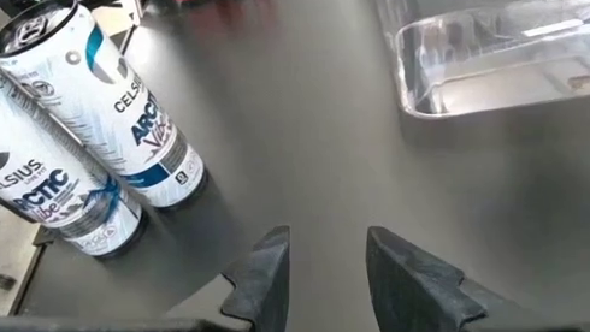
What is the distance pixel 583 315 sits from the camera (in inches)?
7.43

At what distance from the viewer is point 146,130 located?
0.261 m

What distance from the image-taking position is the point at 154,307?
26.3 centimetres

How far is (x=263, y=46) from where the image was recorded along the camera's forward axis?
1.386ft

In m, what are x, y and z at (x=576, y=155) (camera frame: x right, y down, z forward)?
(0.174, -0.006, 0.241)

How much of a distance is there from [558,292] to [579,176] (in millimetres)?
77

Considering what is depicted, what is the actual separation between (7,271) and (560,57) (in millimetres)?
478

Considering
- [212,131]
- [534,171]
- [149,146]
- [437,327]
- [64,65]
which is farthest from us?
[212,131]

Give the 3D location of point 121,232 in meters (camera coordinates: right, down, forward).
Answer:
(-0.133, 0.051, 0.294)

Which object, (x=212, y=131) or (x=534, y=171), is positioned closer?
(x=534, y=171)

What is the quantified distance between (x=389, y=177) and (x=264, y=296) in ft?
0.720

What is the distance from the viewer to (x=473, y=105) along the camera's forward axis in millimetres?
288

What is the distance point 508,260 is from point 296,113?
0.197 meters

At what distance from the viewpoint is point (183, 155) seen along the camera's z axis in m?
0.295

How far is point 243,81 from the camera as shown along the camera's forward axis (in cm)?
39.2

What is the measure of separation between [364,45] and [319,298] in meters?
0.245

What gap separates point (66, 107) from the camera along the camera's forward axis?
8.94 inches

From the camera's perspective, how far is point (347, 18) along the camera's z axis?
16.08 inches

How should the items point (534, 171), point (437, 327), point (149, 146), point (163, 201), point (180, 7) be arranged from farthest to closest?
1. point (180, 7)
2. point (163, 201)
3. point (149, 146)
4. point (534, 171)
5. point (437, 327)

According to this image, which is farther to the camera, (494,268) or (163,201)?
(163,201)

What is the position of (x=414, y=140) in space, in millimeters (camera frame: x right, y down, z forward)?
(87, -19, 285)

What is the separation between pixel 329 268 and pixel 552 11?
0.936 ft

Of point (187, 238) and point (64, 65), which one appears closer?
point (64, 65)
